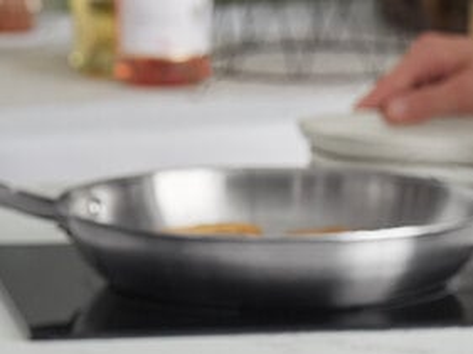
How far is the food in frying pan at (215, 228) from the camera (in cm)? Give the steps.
Edge pixels: (171, 228), (262, 230)
Physical size ≈ 6.2 cm
Apparent size = √((262 - 171)² + (230 - 228)²) = 91 px
Focal length ≈ 4210 px
Depth = focal length × physical size / apparent size = 4210 × 6.2 / 91 = 286.8 cm
